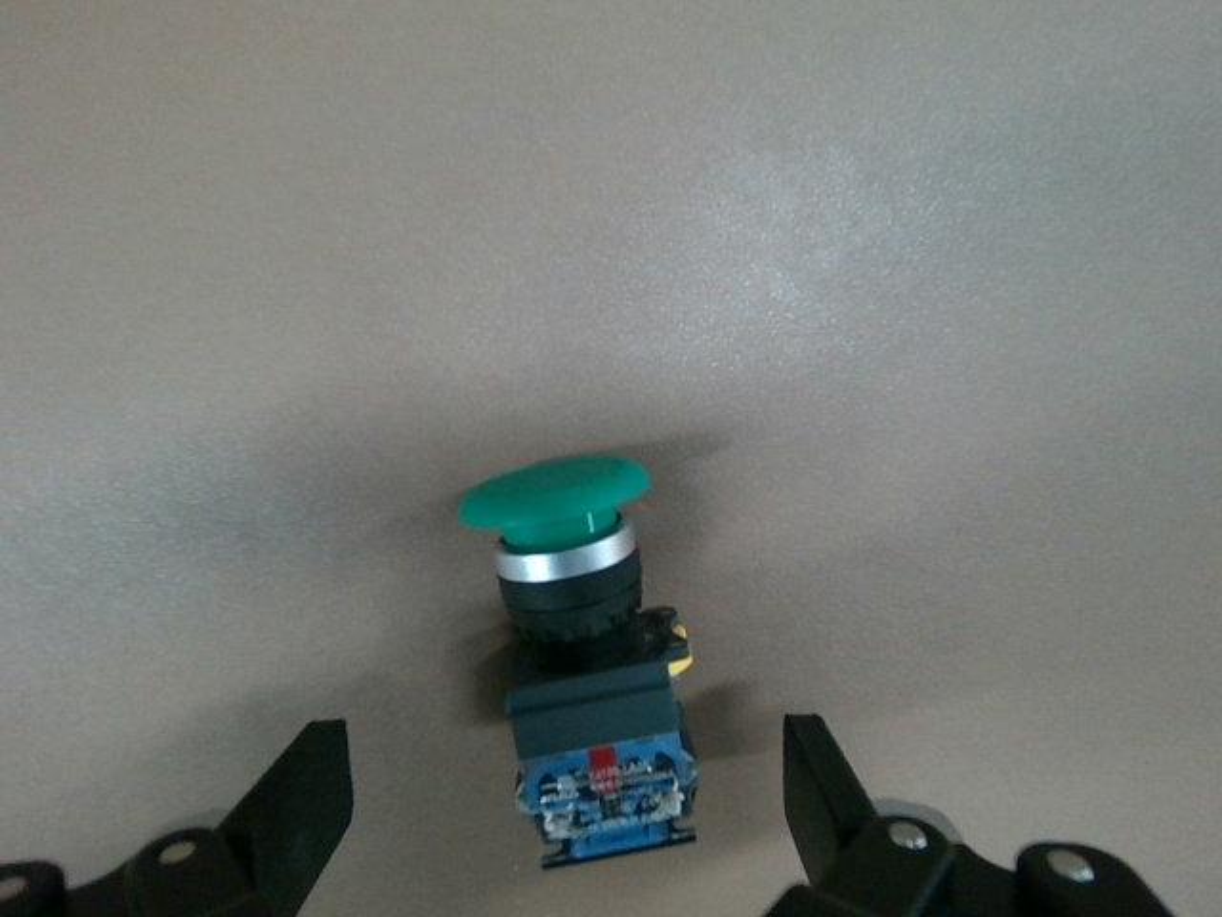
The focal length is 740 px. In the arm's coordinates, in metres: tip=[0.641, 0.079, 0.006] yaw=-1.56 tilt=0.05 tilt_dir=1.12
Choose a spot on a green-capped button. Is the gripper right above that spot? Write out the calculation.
Green-capped button: pixel (573, 629)
Spot straight below the gripper: (567, 730)
Gap right in the image ≈ 0.002 m
Gap up in the image ≈ 0.027 m
Image right, in the arm's axes = (cos(yaw), sin(yaw)) = (cos(-1.56), sin(-1.56)) = (0.011, -1.000)
Image up, in the arm's axes = (-sin(yaw), cos(yaw)) = (1.000, 0.011)
Move = gap right · image right + gap up · image up = 0.002 · (0.011, -1.000) + 0.027 · (1.000, 0.011) = (0.027, -0.002) m
Goal = tip + move = (0.641, 0.079) + (0.027, -0.002) = (0.668, 0.077) m
Length of the move = √(0.027² + (-0.002)²) = 0.027 m
Lined up (within 0.02 m)? 0.027 ≥ 0.02, so no
